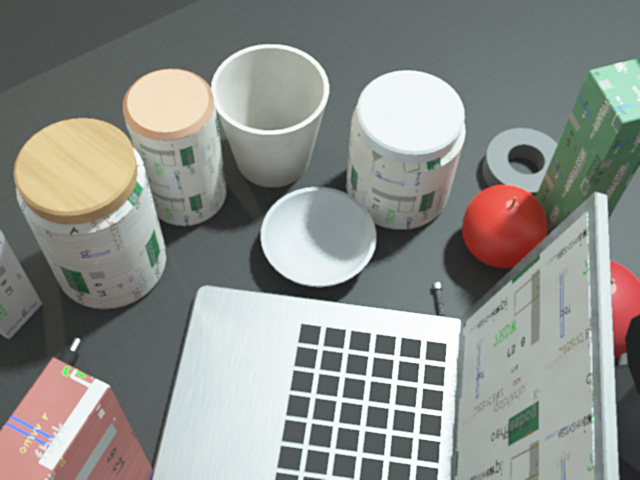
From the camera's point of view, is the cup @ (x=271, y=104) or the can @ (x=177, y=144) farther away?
The cup.

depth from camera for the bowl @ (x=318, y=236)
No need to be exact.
70 cm.

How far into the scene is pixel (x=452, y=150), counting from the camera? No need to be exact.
64 cm.

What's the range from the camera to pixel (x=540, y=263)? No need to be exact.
54 cm.

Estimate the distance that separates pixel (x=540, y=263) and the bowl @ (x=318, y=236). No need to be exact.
21 cm.

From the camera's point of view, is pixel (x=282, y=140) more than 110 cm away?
No.

